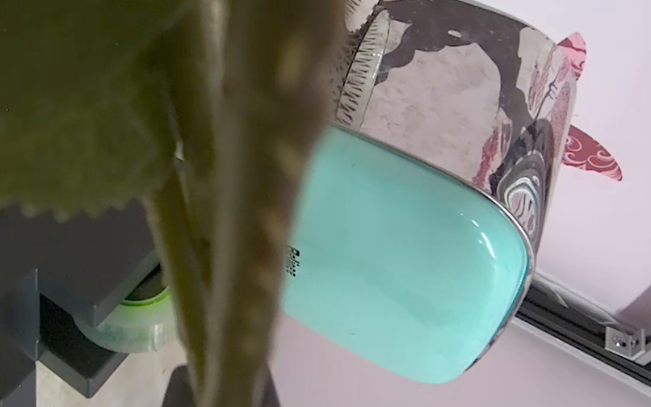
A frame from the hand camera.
If I'm looking through this camera, how far away is the spot at pixel column 459, row 357?
(1) 41.6 centimetres (2) 70.4 centimetres
1
Distance from camera to the spot at pixel column 417, row 404: does it exceed 30 centimetres?
(1) No (2) Yes
2
i need the depth for the spot at pixel column 421, row 54
(1) 35.8 centimetres (2) 60.8 centimetres
1
Estimate depth: the spot at pixel column 630, row 100.
(1) 521.1 centimetres (2) 248.1 centimetres (3) 56.2 centimetres (4) 118.1 centimetres
3
I need to know if the spot at pixel column 489, row 134 is closer than 60 centimetres to the camera.
(1) No (2) Yes
2
Which one is deeper in the image, the spot at pixel column 454, row 49 or the spot at pixel column 14, row 283?
(1) the spot at pixel column 14, row 283 (2) the spot at pixel column 454, row 49
2
Estimate how far the spot at pixel column 489, row 134 lies from the spot at pixel column 459, row 357 in the physical scene.
(1) 31.5 centimetres (2) 3.8 centimetres (3) 15.5 centimetres (4) 7.6 centimetres
3
